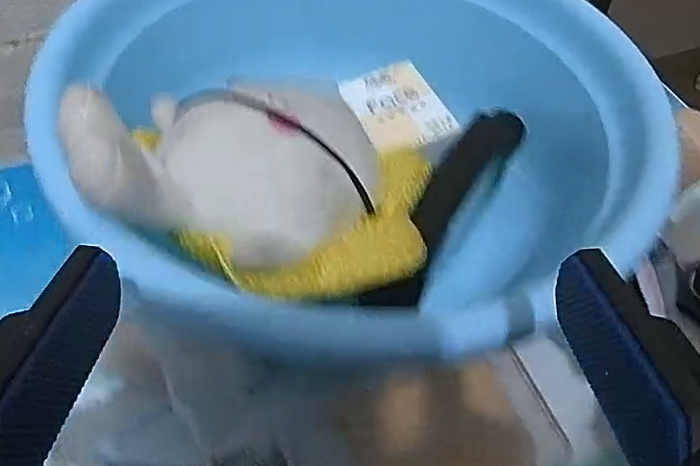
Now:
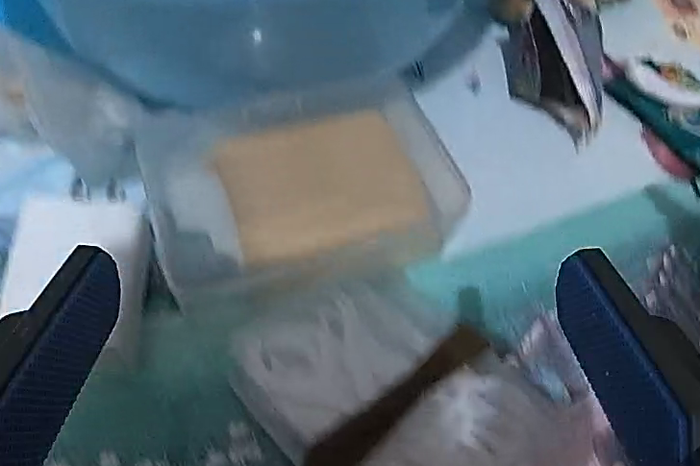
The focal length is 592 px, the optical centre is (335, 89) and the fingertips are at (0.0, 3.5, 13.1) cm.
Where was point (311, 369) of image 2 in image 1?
out of view
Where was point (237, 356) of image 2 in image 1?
out of view
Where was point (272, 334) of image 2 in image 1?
out of view
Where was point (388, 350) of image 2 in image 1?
out of view
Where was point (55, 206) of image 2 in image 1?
out of view
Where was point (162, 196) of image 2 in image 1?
[294, 452]
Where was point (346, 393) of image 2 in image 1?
out of view
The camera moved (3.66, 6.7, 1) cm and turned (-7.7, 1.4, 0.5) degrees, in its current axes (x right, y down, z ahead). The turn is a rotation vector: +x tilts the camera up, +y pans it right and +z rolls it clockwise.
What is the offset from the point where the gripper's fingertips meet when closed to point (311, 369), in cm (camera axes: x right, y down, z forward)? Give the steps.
Match in image 1: out of view, so can't triangulate
Estimated depth ~ 13.6 cm
Right of the camera ~ -0.6 cm
Down from the camera ~ 7.0 cm
From the fingertips = (right, down, depth) - fingertips = (-0.6, 7.0, 13.6) - (0.0, 3.5, 13.1) = (-0.6, 3.5, 0.5) cm
Between the fingers? no
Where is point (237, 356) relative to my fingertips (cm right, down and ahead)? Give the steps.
Match in image 1: out of view, so can't triangulate
Estimated depth ~ 13.9 cm
Right of the camera ~ -2.5 cm
Down from the camera ~ 6.9 cm
From the fingertips = (right, down, depth) - fingertips = (-2.5, 6.9, 13.9) - (0.0, 3.5, 13.1) = (-2.5, 3.4, 0.8) cm
Between the fingers? no
